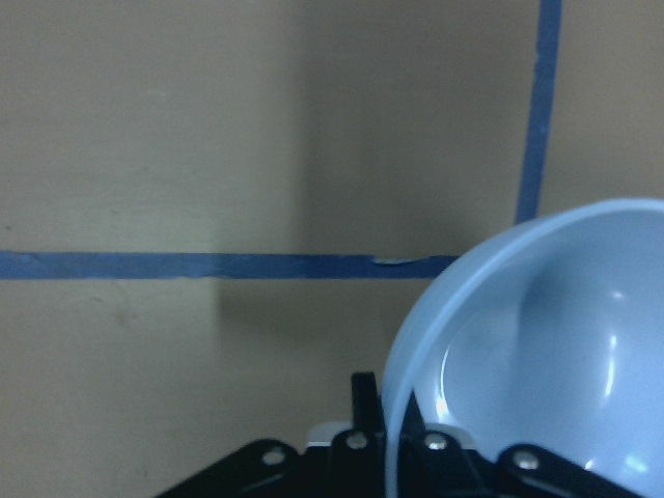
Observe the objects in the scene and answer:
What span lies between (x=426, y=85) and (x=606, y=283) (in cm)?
9.7

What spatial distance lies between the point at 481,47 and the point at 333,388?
145mm

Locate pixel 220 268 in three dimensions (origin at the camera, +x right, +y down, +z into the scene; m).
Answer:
(-0.043, 0.006, 0.179)

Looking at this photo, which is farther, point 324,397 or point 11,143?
point 324,397

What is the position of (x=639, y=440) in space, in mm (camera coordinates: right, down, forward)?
(109, 68, 171)

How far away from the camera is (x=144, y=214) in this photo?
172mm

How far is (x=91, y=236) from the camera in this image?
17.0 cm

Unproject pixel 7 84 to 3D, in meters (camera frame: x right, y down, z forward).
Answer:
(-0.106, -0.054, 0.156)

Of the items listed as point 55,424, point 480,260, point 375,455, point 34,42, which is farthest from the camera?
point 55,424

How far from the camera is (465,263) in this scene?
14.0 centimetres

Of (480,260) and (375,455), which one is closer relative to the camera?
(375,455)

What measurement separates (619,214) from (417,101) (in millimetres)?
81

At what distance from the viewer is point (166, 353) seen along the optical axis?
0.180 metres

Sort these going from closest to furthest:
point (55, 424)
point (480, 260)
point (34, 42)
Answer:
point (480, 260) < point (34, 42) < point (55, 424)

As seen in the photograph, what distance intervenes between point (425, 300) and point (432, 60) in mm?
95

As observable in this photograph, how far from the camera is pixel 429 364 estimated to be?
17.5 centimetres

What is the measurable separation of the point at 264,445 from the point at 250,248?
8.3cm

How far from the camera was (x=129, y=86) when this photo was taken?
0.537ft

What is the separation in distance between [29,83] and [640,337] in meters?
0.226

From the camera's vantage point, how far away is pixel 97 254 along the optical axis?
0.563ft

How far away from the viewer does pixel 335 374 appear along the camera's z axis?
0.634ft

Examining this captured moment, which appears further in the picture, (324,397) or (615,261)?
(324,397)

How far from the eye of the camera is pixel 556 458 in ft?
0.359
